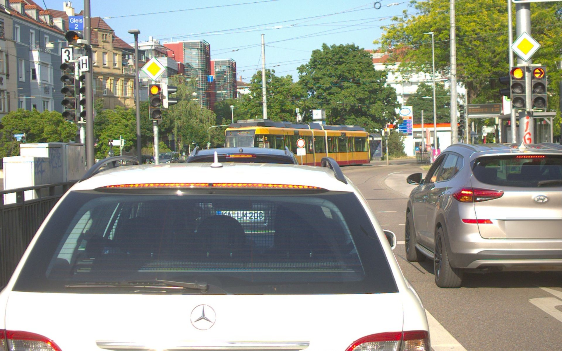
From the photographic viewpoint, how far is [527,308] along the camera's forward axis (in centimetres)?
1015

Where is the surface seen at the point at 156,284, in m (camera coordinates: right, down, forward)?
(-0.43, 0.39, 3.48)

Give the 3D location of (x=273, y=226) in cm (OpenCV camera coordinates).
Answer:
(-2, 19, 354)

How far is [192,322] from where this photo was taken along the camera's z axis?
3.40 meters

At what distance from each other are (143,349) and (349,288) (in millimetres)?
722

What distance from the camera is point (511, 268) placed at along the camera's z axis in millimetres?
10453

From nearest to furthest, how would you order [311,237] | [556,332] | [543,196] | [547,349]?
1. [311,237]
2. [547,349]
3. [556,332]
4. [543,196]

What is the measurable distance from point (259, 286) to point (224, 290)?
0.42 feet

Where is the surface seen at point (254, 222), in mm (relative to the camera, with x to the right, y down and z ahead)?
(-89, 182, 3654)

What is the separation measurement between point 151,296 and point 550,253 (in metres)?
7.77

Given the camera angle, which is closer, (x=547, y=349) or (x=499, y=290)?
(x=547, y=349)

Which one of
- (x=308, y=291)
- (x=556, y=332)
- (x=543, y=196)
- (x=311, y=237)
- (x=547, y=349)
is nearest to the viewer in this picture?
(x=308, y=291)

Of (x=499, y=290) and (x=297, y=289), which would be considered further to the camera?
(x=499, y=290)

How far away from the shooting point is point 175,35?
22933mm

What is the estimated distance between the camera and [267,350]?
11.1 feet

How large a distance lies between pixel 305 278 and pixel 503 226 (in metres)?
7.26

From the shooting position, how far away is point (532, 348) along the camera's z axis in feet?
26.4

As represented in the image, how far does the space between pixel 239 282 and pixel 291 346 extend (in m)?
0.37

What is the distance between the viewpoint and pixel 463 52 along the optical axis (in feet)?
218

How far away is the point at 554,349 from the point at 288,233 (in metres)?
5.09

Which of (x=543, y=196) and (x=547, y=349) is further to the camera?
(x=543, y=196)

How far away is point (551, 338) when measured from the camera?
332 inches

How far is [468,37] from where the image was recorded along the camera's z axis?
72.9 meters
